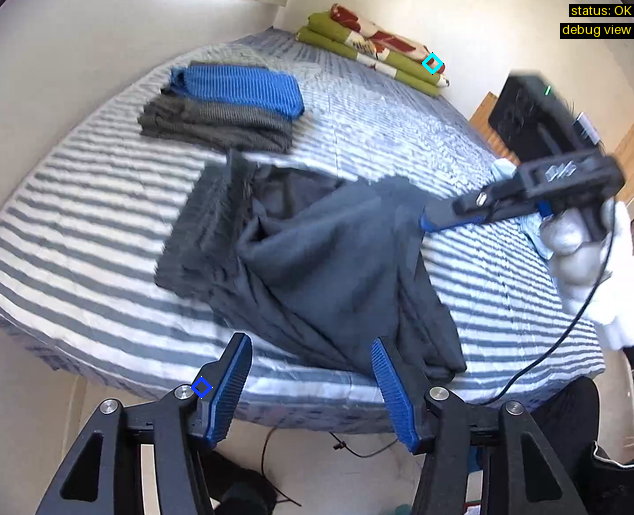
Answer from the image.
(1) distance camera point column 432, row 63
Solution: 1.135m
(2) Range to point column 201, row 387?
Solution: 0.073m
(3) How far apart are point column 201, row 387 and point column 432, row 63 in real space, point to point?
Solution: 1.711m
